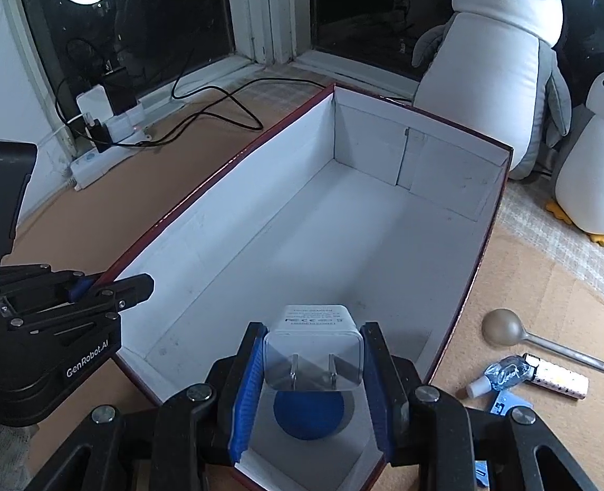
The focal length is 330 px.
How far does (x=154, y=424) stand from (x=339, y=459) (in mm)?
187

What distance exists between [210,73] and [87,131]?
0.887 ft

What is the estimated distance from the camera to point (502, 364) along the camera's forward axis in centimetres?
21.6

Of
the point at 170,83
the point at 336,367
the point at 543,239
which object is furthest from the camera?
the point at 170,83

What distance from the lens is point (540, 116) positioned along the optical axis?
0.938 feet

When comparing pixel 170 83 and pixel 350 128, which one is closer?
pixel 350 128

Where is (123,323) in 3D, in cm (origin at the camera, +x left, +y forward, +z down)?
(13.0, 20.7, 5.7)

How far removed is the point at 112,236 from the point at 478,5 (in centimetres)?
49.1

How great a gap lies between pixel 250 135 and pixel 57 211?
30.5cm

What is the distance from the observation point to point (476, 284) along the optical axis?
0.914 ft

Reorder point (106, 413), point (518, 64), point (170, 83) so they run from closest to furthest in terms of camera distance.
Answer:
point (106, 413) → point (518, 64) → point (170, 83)

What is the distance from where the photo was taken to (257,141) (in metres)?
0.256

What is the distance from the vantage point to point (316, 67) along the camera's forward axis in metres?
0.568

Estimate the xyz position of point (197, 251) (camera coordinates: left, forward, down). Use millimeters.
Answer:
(84, 252, 5)

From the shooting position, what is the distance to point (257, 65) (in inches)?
23.28

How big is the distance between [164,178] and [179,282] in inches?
7.88

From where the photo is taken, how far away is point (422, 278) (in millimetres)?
286

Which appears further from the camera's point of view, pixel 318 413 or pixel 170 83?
pixel 170 83

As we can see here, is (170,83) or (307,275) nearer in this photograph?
(307,275)

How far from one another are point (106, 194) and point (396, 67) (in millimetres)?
513

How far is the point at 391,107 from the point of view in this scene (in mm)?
291

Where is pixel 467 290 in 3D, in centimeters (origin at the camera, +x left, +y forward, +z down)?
(-9.1, 16.2, 2.5)

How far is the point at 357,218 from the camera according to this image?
1.090 ft
